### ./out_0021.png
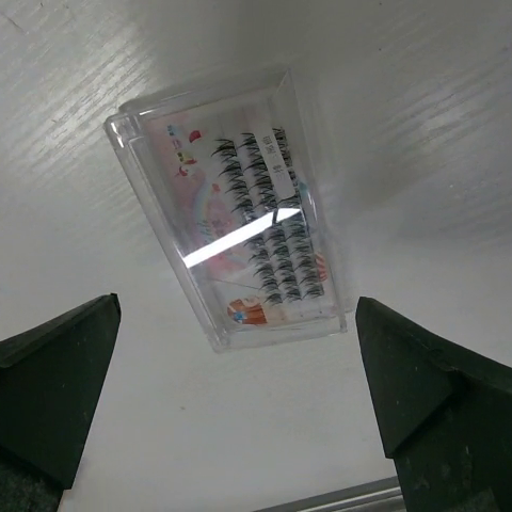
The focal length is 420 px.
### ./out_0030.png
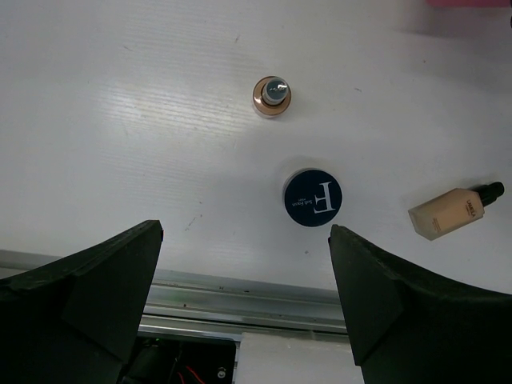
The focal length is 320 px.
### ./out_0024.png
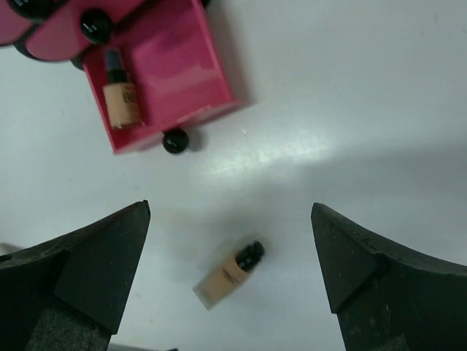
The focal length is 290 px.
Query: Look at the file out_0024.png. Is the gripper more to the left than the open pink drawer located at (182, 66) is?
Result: No
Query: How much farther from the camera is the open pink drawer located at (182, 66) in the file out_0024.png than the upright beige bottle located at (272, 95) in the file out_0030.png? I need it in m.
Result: 0.079 m
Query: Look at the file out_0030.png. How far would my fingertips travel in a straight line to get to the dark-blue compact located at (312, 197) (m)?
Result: Around 0.201 m
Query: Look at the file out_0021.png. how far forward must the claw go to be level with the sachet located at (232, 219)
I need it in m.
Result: Around 0.036 m
